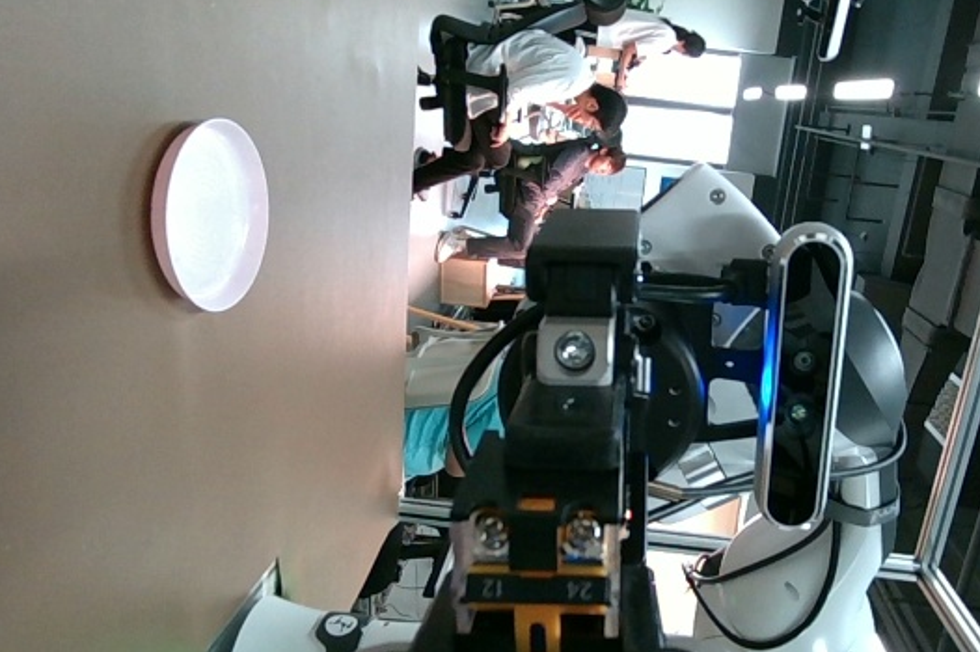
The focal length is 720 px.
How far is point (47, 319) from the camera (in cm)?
51.4
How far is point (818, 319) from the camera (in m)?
0.258
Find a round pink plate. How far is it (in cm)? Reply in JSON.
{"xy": [207, 215], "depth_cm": 68.9}
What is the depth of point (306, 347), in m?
0.987
